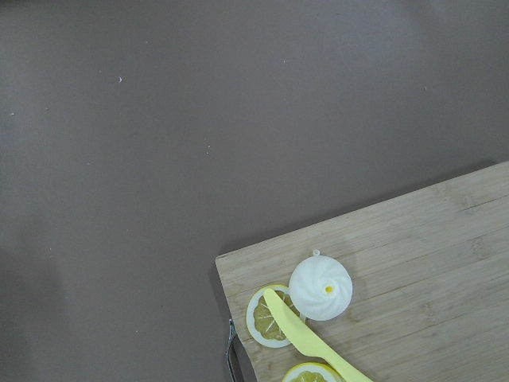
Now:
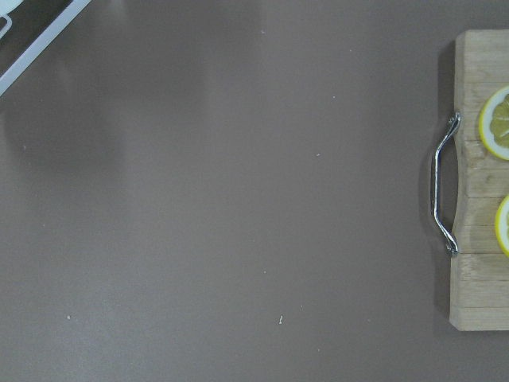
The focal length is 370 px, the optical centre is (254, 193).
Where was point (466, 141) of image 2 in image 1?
[242, 342]
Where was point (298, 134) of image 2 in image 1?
[116, 371]
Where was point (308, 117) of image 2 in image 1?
[121, 354]
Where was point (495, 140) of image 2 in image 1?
[263, 335]
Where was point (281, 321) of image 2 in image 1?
out of view
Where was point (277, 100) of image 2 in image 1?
[92, 348]
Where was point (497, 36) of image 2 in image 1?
[239, 255]
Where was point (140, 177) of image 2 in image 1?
out of view
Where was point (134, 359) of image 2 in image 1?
out of view
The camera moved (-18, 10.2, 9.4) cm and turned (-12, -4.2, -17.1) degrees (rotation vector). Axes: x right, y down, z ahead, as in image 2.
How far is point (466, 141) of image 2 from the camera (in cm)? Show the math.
In image 1: (242, 342)
Lens distortion: small
With the camera's turn undone = (242, 342) rotated by (12, 4.2, 17.1) degrees = (239, 253)
Shift in x = 239 − 466 = -227 px
Pixels from centre = 239 − 254 = -15 px
Depth = (focal length × move right − pixels from centre × move ahead) ÷ shift = (370 × (-18) − (-15) × 9.4) ÷ (-227) = (-6660 − (-141)) ÷ (-227) = -6519 ÷ (-227) = 28.7 cm
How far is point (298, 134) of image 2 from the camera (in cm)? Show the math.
In image 1: (116, 371)
Lens distortion: small
With the camera's turn undone = (116, 371) rotated by (12, 4.2, 17.1) degrees = (122, 242)
Shift in x = 122 − 298 = -176 px
Pixels from centre = 122 − 254 = -132 px
Depth = (focal length × move right − pixels from centre × move ahead) ÷ shift = (370 × (-18) − (-132) × 9.4) ÷ (-176) = (-6660 − (-1240.8)) ÷ (-176) = -5419.2 ÷ (-176) = 30.8 cm
